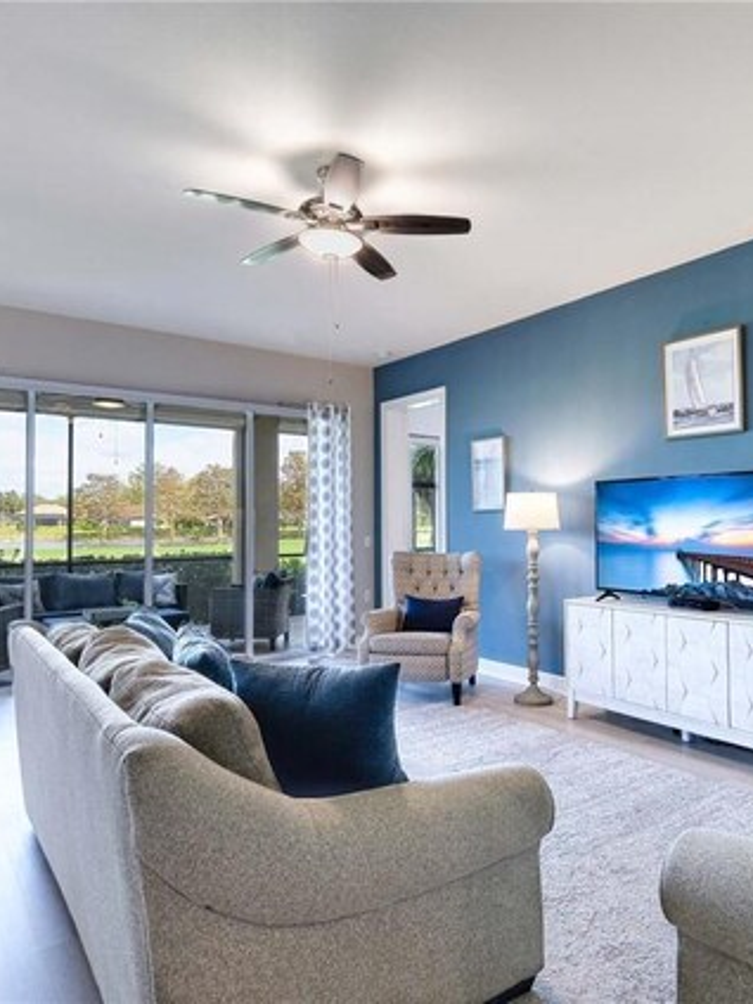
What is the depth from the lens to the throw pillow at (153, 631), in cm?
244.8
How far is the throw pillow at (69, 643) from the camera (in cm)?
246.1
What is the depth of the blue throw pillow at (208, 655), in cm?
187.1
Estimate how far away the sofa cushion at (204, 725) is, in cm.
145.4
